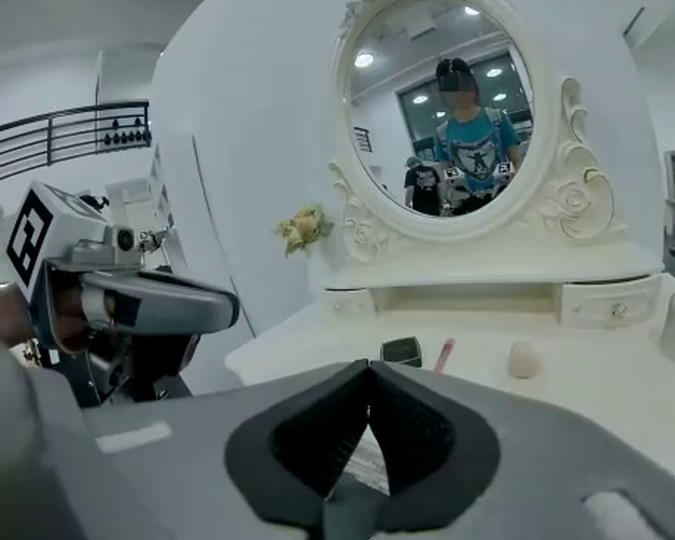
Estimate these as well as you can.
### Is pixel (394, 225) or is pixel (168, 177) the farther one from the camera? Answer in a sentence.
Out of pixel (394, 225) and pixel (168, 177), the one further from the camera is pixel (168, 177).

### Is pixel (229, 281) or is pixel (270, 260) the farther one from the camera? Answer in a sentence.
Out of pixel (229, 281) and pixel (270, 260), the one further from the camera is pixel (229, 281).

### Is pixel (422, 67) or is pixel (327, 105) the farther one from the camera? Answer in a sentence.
Out of pixel (422, 67) and pixel (327, 105), the one further from the camera is pixel (327, 105).

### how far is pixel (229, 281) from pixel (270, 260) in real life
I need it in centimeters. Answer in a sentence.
The distance from pixel (270, 260) to pixel (229, 281) is 65.7 cm.

